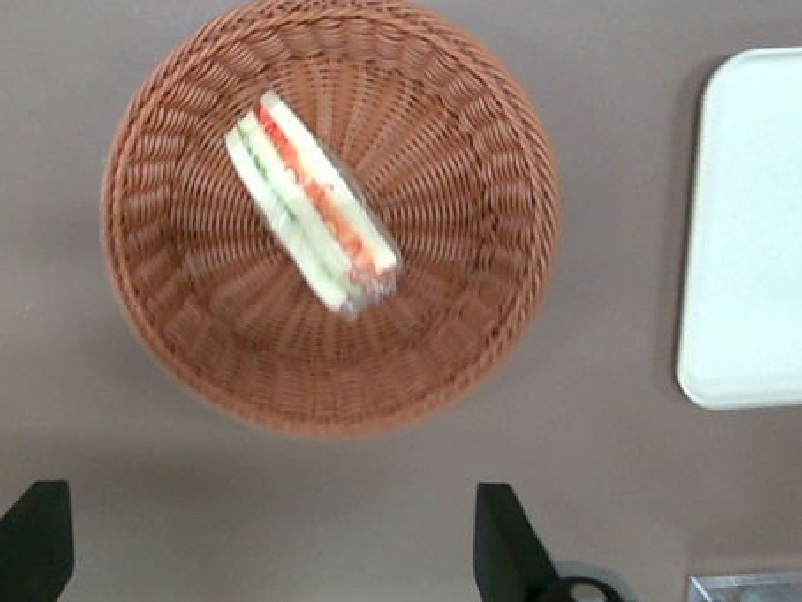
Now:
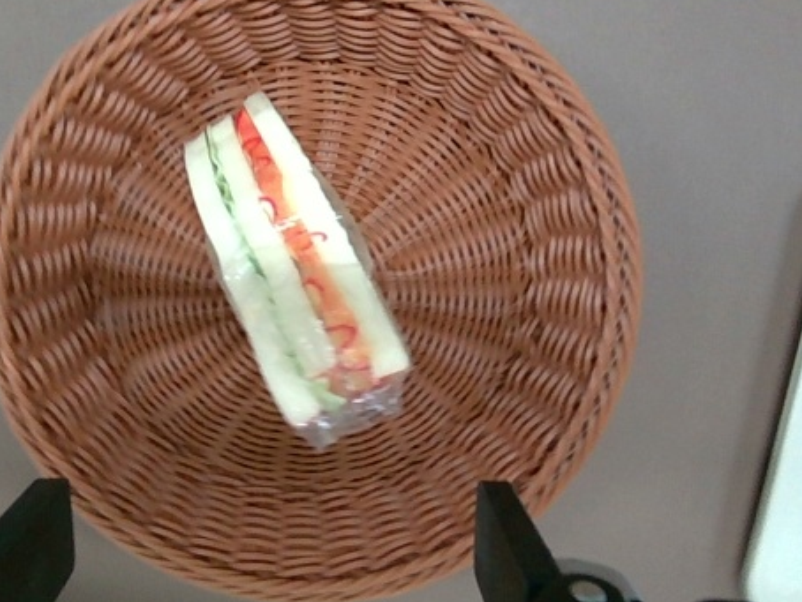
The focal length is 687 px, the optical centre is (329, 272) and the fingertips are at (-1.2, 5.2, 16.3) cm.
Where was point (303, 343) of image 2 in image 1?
[329, 258]
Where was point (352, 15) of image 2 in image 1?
[325, 26]
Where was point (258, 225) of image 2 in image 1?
[287, 186]
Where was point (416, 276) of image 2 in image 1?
[401, 198]
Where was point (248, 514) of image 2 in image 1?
[312, 381]
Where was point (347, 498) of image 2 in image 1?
[379, 360]
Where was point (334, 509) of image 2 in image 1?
[371, 368]
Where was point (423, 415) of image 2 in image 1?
[423, 294]
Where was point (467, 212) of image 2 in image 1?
[430, 146]
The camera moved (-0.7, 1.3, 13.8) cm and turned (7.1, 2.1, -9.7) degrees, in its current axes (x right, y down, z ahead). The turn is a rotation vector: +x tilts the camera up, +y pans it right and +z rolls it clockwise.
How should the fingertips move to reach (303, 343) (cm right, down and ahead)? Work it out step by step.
Same point in image 1: (329, 258)
Lens distortion: small
With the camera's turn undone = (329, 258) rotated by (-7.1, -2.1, 9.7) degrees = (299, 341)
Shift in x = 299 − 303 = -4 px, too small to triangulate
Estimated depth ≈ 23.4 cm
Right of the camera = (x − centre x) × depth ÷ focal length = (303 − 329) × 23.4 ÷ 687 = -0.9 cm
Down from the camera = (y − centre y) × depth ÷ focal length = (343 − 272) × 23.4 ÷ 687 = 2.4 cm
From the fingertips = (right, down, depth) − fingertips = (-0.9, 2.4, 23.4) − (-1.2, 5.2, 16.3) = (0.3, -2.8, 7.1) cm
Between the fingers? no
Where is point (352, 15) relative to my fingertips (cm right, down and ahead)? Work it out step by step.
Same point in image 1: (325, 26)
Lens distortion: small
With the camera's turn undone = (325, 26) rotated by (-7.1, -2.1, 9.7) degrees = (334, 119)
Shift in y = 119 − 15 = 104 px
Pixels from centre = 119 − 272 = -153 px
Depth = (focal length × move down − pixels from centre × move ahead) ÷ shift = (687 × 1.3 − (-153) × 13.8) ÷ 104 = (893.1 − (-2111.4)) ÷ 104 = 3004.5 ÷ 104 = 28.9 cm
Right of the camera = (x − centre x) × depth ÷ focal length = (352 − 329) × 28.9 ÷ 687 = 1.0 cm
Down from the camera = (y − centre y) × depth ÷ focal length = (15 − 272) × 28.9 ÷ 687 = -10.8 cm
From the fingertips = (right, down, depth) − fingertips = (1.0, -10.8, 28.9) − (-1.2, 5.2, 16.3) = (2.2, -16.0, 12.6) cm
Between the fingers? no
